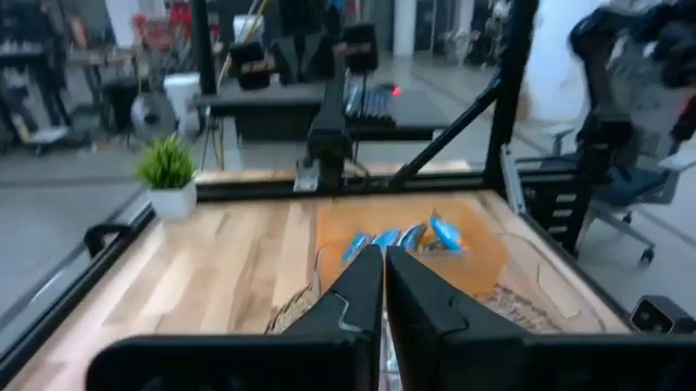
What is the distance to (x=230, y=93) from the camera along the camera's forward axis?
1.078 metres

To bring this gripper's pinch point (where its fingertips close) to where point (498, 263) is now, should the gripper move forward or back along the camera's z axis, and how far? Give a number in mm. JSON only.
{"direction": "forward", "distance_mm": 349}

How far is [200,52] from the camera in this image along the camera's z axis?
0.993m

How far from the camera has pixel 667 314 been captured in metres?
0.383

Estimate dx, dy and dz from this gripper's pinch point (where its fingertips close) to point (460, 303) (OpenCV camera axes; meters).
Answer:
(0.011, 0.001, -0.042)

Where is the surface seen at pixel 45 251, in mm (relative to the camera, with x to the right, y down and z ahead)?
(-1763, 304, 2006)

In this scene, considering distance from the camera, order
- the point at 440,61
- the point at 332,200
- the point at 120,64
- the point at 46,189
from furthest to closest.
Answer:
1. the point at 440,61
2. the point at 120,64
3. the point at 46,189
4. the point at 332,200

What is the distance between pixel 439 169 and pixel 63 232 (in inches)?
95.36

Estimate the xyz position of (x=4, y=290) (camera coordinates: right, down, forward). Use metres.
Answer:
(-1.710, 0.454, 1.725)

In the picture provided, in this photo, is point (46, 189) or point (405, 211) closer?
point (405, 211)

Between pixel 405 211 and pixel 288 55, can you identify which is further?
pixel 405 211

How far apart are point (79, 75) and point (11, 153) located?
104.0 cm

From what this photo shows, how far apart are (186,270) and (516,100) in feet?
2.230

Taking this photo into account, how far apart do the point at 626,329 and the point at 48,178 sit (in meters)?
3.802

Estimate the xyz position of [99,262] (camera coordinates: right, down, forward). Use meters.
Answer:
(-0.399, 0.101, 0.553)

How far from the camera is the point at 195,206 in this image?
73.0 cm

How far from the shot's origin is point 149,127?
135.44 inches

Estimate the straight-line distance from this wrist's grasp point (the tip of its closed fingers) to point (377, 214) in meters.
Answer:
0.510

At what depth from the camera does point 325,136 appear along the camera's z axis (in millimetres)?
695

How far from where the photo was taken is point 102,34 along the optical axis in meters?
3.269

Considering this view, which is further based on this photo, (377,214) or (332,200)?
(332,200)

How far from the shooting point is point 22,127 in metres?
3.197

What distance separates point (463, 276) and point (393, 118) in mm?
682

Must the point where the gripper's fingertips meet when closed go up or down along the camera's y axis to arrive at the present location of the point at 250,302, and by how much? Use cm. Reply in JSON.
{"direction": "down", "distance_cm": 12.5}

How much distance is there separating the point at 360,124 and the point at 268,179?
339 mm

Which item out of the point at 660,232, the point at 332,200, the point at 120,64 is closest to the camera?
the point at 332,200

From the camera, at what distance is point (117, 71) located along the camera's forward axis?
337.5 centimetres
